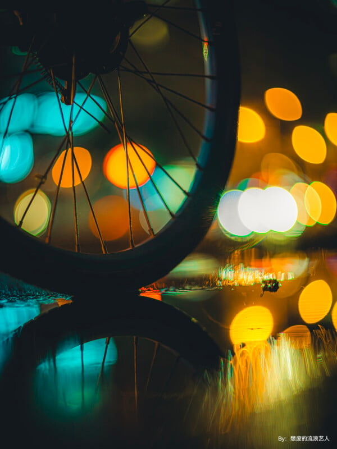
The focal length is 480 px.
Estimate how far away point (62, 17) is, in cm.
48.7
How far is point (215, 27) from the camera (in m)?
0.568
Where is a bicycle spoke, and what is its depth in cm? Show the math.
Pixel: (126, 159)
Opposite edges: (118, 72), (133, 247)
Size in the image = √((133 - 118)² + (247 - 72)²) = 176 px
Actual size ≈ 19.5 cm
Depth = focal length · actual size / size in the image = 480 · 19.5 / 176 = 53.2 cm
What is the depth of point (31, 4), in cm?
47.1
